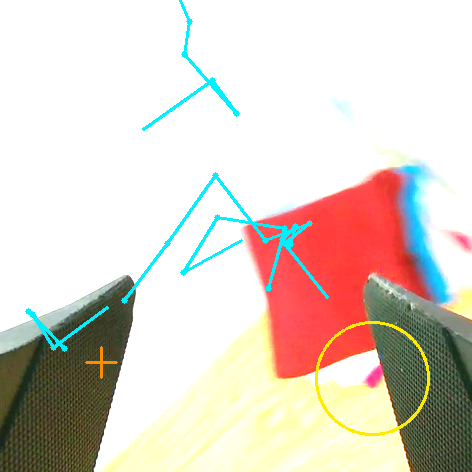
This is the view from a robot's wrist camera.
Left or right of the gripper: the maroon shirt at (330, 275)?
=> right
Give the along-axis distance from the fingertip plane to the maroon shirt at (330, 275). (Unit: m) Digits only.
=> 0.19
